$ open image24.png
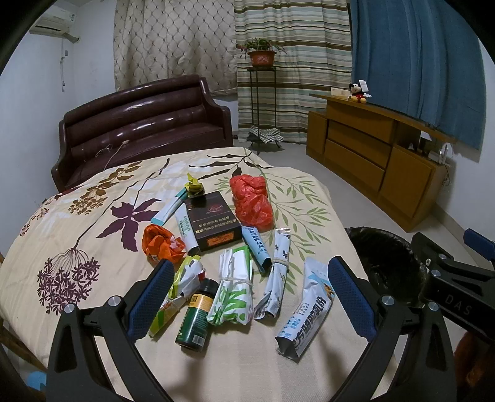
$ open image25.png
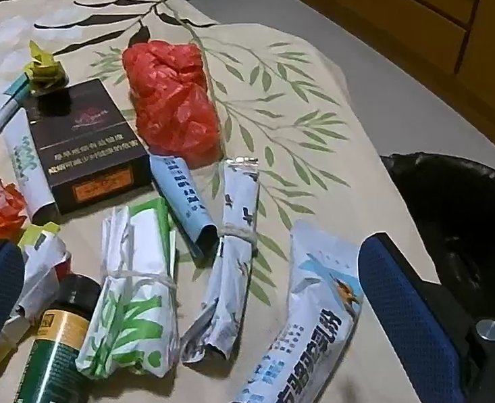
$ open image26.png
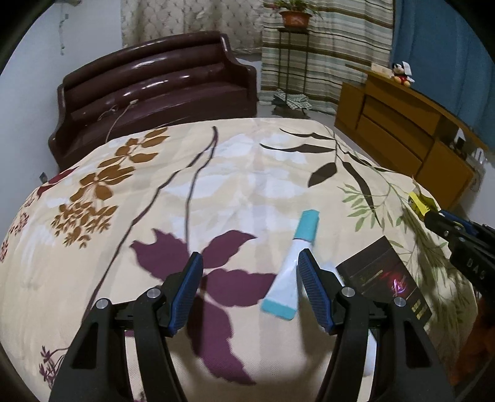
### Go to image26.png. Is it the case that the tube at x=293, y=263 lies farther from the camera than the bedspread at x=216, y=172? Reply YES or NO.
NO.

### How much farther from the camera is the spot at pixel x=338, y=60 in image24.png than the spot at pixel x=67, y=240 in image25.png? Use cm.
126.2 cm.

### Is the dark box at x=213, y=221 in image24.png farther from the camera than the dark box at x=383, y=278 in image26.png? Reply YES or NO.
YES.

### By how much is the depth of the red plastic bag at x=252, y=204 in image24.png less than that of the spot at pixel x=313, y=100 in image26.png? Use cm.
154.4 cm.

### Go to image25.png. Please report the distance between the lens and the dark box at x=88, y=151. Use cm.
20.8 cm.

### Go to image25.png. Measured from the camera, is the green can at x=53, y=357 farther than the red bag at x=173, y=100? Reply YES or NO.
NO.

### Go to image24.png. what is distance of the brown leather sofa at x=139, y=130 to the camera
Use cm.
164.7 cm.

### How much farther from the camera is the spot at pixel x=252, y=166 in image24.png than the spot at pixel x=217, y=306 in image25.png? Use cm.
27.0 cm.

